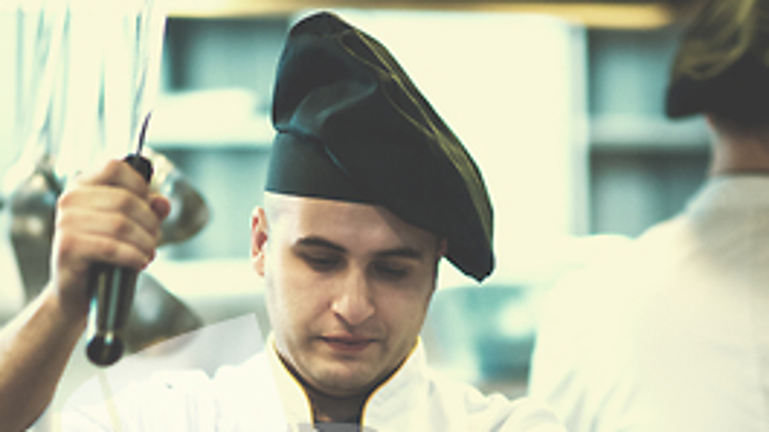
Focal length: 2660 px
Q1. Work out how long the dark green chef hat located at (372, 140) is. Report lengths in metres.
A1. about 0.27 m

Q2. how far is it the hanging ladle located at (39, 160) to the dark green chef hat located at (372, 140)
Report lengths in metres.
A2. about 0.66 m

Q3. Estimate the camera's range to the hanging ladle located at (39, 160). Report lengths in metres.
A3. about 2.91 m

